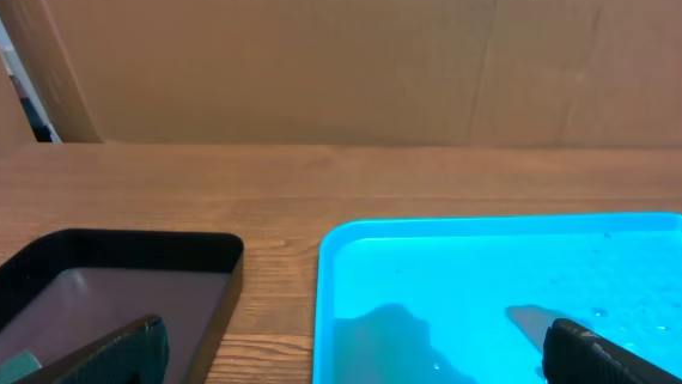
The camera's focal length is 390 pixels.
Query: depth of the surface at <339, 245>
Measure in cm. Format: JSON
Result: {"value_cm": 38.5}
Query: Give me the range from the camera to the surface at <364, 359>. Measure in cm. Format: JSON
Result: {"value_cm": 27.4}
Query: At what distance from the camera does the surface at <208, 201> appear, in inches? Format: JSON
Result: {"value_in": 18.7}
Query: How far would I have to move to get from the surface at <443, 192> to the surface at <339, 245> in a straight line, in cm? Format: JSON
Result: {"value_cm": 17.1}
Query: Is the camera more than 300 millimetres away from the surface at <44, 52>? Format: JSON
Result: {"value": true}
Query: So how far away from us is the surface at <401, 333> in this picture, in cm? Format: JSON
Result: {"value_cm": 29.4}
